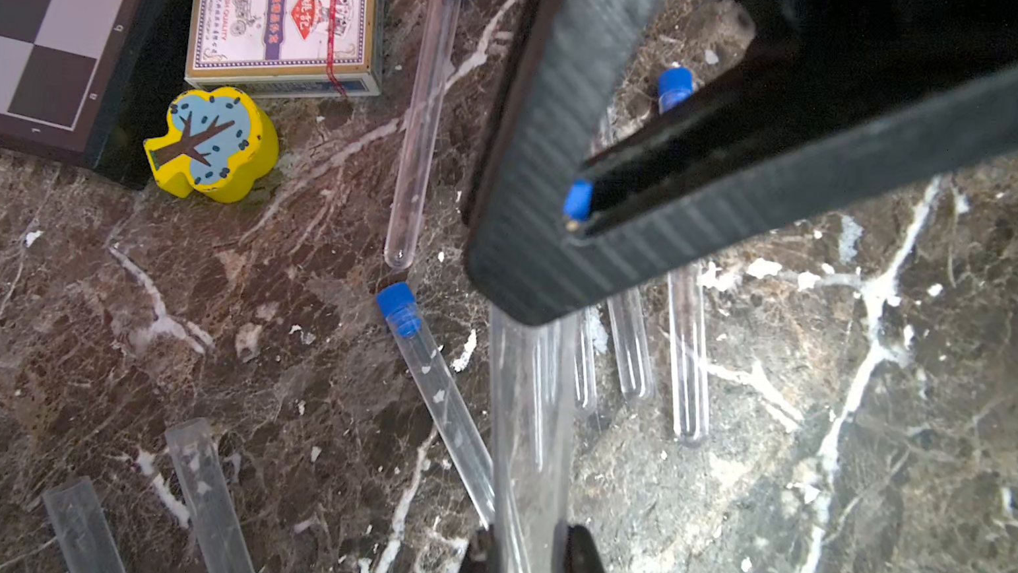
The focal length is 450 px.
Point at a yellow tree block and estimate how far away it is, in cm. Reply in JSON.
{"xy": [217, 150], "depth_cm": 20.7}
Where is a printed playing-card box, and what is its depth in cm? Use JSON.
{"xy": [261, 39], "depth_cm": 21.1}
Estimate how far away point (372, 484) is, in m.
0.198
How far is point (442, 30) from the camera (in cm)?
21.9
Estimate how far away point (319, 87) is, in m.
0.218
